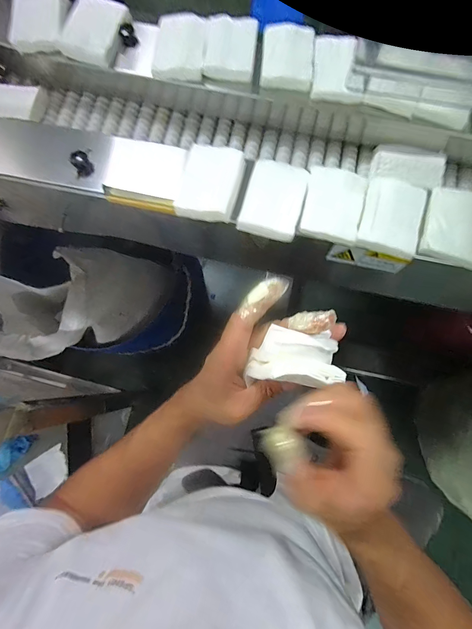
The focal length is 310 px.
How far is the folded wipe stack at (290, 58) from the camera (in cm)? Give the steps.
Endpoints: (286, 23), (286, 91)
Actual span ≈ 9.9 cm
Apparent span = 91 − 23 = 68 px
Depth = focal length × actual span ÷ apparent span = 310 × 9.9 ÷ 68 = 45.1 cm
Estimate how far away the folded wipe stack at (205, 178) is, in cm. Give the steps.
Endpoints: (223, 147), (202, 221)
Actual span ≈ 10.0 cm
Apparent span = √((223 − 202)² + (221 − 147)²) = 77 px
Depth = focal length × actual span ÷ apparent span = 310 × 10.0 ÷ 77 = 40.3 cm
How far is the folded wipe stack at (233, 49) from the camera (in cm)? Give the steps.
Endpoints: (227, 15), (227, 82)
Actual span ≈ 9.8 cm
Apparent span = 82 − 15 = 67 px
Depth = focal length × actual span ÷ apparent span = 310 × 9.8 ÷ 67 = 45.3 cm
